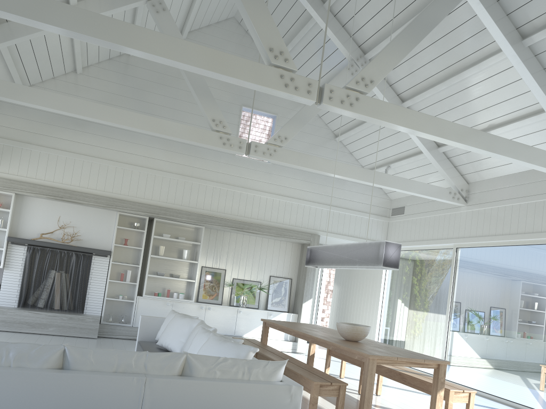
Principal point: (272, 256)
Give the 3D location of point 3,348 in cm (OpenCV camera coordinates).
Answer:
(-158, 54, 276)

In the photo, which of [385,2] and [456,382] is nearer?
[385,2]

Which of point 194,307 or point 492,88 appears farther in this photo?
point 194,307

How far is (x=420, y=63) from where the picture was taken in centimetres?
688

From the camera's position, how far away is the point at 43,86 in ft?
25.9

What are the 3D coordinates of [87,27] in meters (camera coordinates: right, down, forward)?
(-1.51, -1.86, 3.84)

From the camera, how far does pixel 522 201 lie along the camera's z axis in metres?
7.04

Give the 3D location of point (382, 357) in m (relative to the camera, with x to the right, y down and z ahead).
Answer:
(0.98, 0.91, 4.23)

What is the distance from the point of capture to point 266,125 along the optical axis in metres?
13.0

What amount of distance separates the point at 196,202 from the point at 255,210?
3.84 feet

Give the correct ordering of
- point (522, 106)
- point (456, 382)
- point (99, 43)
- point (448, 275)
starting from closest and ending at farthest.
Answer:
point (99, 43)
point (522, 106)
point (456, 382)
point (448, 275)

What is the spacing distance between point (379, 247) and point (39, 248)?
6679mm

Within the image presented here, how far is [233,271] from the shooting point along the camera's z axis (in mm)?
9384

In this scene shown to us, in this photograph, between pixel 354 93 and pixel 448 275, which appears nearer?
pixel 354 93

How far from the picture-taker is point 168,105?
863cm

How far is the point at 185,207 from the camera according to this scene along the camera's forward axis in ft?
28.5

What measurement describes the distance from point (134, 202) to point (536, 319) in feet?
21.8

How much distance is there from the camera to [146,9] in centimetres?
714

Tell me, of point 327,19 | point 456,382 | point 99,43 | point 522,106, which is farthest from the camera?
point 456,382

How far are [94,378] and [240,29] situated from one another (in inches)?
321

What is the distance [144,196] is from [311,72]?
386 centimetres

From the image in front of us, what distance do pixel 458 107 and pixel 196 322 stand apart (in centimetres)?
496

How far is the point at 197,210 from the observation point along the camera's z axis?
8.77 meters
